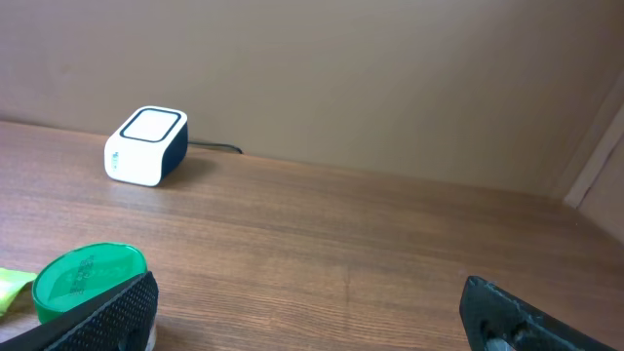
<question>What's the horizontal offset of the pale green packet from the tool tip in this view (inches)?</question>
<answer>left 10.0 in</answer>
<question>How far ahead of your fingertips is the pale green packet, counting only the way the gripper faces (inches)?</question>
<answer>5.4 in</answer>
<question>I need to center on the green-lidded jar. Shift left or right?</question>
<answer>left</answer>
